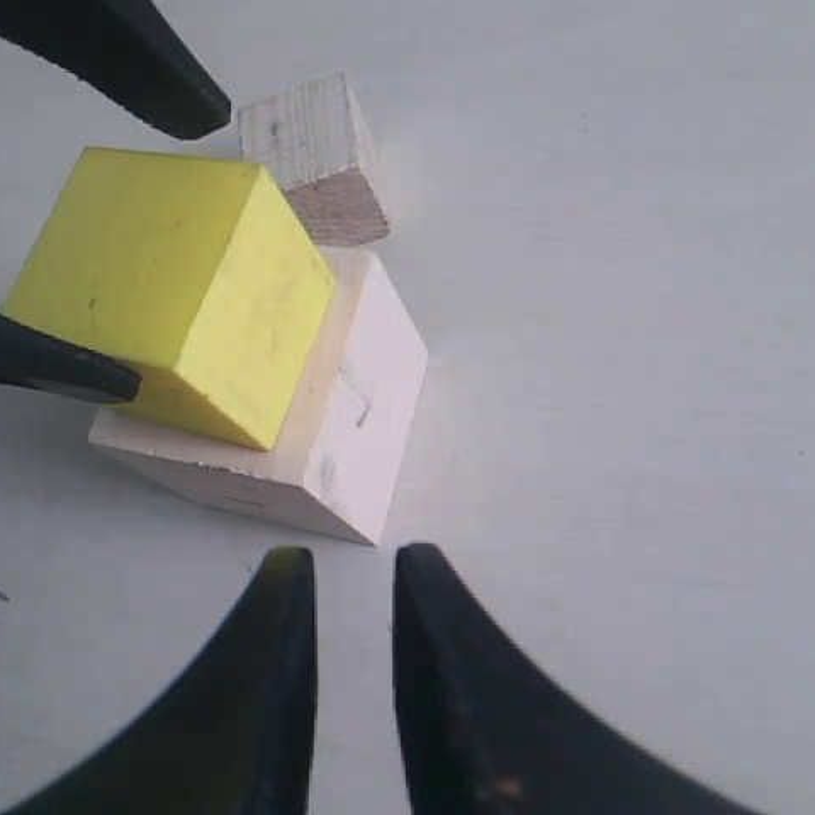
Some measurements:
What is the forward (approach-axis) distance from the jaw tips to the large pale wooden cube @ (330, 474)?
0.133m
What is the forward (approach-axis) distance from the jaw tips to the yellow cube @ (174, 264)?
0.109m
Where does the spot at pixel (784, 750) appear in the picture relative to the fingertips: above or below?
below
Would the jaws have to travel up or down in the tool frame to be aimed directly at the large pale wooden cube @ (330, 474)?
down
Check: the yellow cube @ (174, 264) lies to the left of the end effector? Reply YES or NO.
YES
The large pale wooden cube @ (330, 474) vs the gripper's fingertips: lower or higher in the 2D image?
higher
